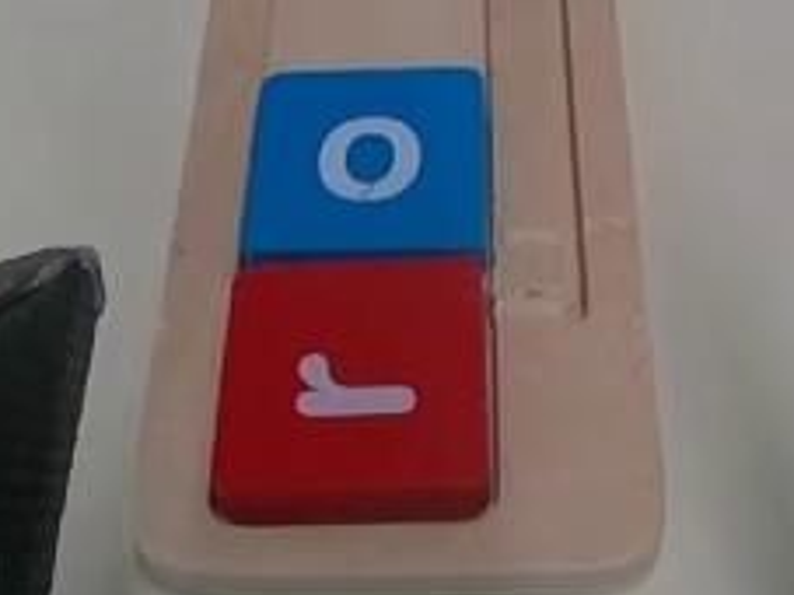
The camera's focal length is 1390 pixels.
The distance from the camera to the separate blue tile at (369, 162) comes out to 7in.
